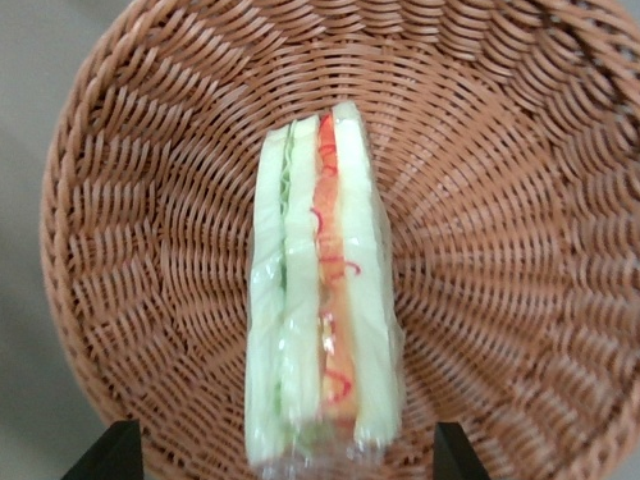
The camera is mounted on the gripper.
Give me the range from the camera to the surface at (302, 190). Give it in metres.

0.203 m

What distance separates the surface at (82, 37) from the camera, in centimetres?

27.7 cm

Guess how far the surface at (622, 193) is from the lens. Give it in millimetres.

208 mm

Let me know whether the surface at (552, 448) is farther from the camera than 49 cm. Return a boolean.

false

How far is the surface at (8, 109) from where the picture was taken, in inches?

11.5 in

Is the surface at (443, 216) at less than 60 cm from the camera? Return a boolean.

true

